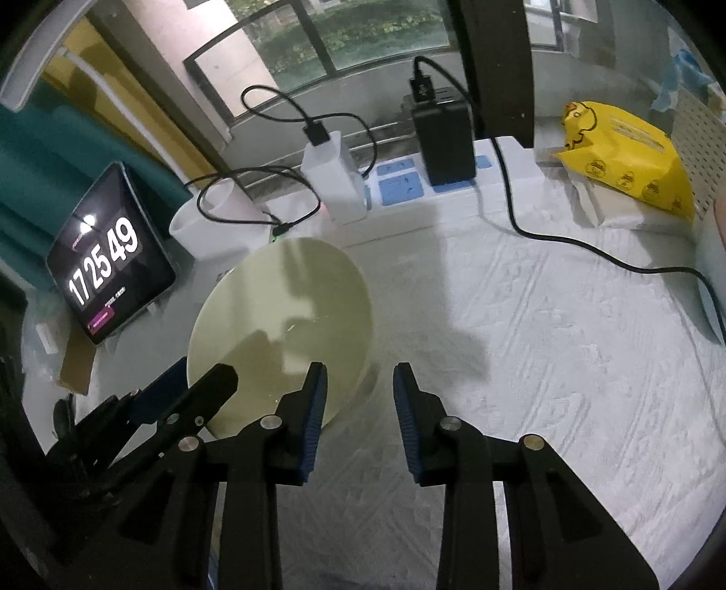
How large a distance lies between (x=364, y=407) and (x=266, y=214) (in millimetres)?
206

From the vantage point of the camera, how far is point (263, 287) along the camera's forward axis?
179mm

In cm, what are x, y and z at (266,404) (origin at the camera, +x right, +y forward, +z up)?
(-6.1, 16.8, -7.1)

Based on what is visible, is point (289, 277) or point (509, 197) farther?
point (289, 277)

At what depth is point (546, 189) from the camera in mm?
183

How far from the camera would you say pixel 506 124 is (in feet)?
0.877

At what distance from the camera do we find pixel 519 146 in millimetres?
188

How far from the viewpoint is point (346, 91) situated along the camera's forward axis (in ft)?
4.364

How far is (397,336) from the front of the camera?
0.177m

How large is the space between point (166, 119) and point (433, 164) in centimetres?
26.4

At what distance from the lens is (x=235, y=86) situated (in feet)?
4.253

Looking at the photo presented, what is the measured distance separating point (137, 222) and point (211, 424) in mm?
262

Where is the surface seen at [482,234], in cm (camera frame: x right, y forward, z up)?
(9.1, 19.0, 4.6)

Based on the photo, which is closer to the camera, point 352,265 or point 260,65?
point 352,265

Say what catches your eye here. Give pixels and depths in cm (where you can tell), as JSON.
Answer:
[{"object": "yellow pack", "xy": [626, 154]}, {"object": "bowl", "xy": [281, 326], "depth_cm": 19.4}]

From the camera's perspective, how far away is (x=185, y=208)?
240 mm

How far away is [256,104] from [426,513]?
2.078m

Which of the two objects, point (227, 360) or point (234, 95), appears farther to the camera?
point (234, 95)
